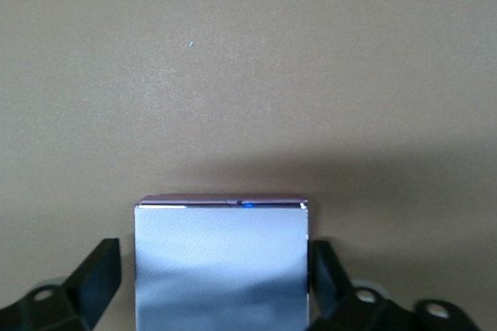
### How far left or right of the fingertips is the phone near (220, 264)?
0.2 cm to the right

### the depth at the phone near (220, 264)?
13.5 cm

